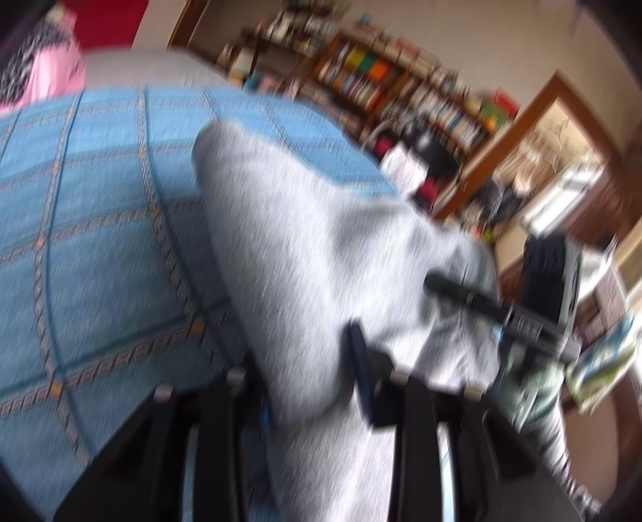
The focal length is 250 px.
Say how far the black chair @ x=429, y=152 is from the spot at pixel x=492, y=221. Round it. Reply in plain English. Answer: The distance is about 330cm.
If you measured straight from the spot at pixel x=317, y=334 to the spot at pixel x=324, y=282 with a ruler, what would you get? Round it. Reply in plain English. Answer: Roughly 3cm.
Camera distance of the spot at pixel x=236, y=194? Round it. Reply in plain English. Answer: Looks like 11cm.
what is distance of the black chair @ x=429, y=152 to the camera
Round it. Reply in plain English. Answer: 130cm.
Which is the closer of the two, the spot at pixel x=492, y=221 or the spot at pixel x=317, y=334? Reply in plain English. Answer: I'd say the spot at pixel x=317, y=334.
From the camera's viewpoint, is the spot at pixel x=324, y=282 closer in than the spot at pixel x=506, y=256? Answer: Yes
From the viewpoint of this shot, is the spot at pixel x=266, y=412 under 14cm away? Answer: Yes
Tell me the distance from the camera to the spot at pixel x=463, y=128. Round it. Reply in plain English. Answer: It's roughly 141cm from the lens.
